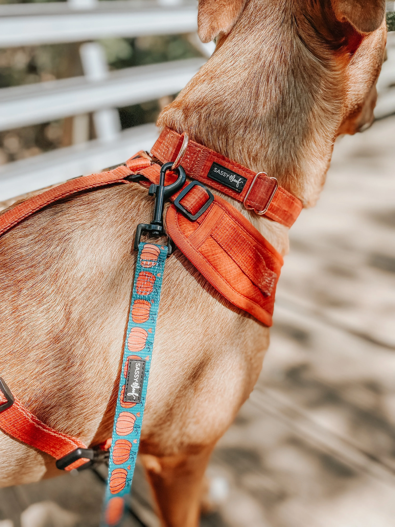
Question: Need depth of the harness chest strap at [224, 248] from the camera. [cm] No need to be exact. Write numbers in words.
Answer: thirty-eight centimetres

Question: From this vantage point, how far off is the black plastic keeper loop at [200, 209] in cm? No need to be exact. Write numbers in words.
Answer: thirty-eight centimetres

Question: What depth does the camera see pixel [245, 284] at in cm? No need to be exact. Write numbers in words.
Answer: thirty-nine centimetres

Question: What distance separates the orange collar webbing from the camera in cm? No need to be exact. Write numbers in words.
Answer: forty centimetres

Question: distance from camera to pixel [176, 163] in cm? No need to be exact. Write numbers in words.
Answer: forty centimetres

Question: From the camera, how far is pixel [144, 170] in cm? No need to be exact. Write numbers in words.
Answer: forty-one centimetres

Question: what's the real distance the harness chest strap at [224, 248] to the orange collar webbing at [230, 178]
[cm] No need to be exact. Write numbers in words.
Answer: six centimetres

